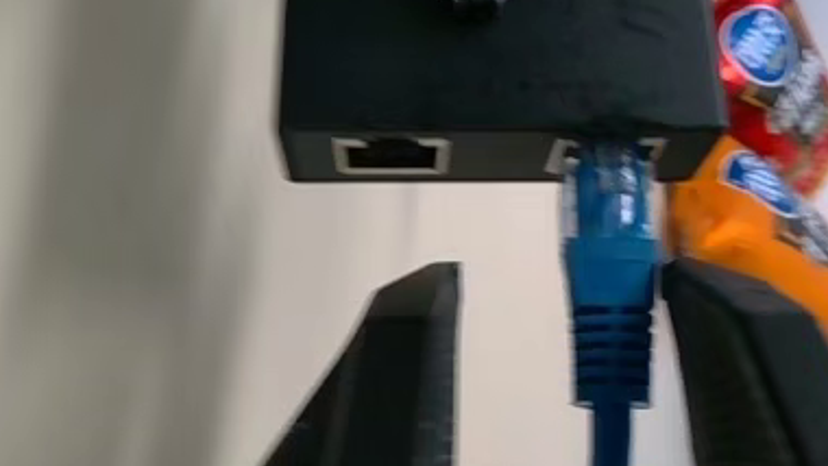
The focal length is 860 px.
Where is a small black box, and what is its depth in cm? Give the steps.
Pixel: (397, 86)
Endpoints: (286, 8), (709, 8)
Apparent size = 709 - 286 = 423 px
True size ~ 5.7 cm
Depth = focal length * true size / apparent size = 860 * 5.7 / 423 = 11.6 cm
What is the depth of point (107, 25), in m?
0.206
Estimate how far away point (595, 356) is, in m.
0.105
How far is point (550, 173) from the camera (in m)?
0.120
